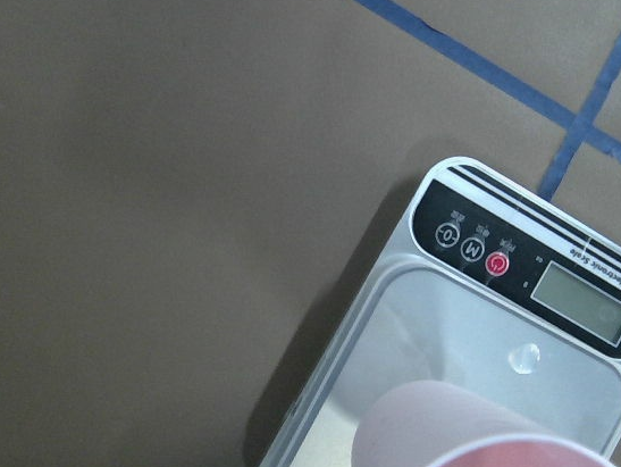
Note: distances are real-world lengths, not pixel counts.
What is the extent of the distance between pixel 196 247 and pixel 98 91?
0.086 m

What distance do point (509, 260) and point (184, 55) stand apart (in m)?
0.184

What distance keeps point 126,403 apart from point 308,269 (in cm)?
11.0

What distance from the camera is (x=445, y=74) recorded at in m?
0.263

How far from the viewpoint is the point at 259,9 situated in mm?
256

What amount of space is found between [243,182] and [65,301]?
10.3 centimetres

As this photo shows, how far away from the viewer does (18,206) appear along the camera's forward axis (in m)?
0.252

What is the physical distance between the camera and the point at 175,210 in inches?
10.11

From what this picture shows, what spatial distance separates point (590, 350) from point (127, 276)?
231mm

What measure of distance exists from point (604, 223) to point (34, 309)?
0.288 m

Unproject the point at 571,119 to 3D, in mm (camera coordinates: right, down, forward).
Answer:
(133, -58, 267)

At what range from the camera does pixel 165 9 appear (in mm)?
254

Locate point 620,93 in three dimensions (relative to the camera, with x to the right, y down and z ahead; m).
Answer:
(0.159, -0.072, 0.269)

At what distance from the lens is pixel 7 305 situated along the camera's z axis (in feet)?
0.833

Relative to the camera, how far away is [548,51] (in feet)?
0.872

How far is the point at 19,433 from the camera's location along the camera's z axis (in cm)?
25.7

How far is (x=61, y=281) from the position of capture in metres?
0.255

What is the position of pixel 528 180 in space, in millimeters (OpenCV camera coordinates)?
(111, -27, 267)
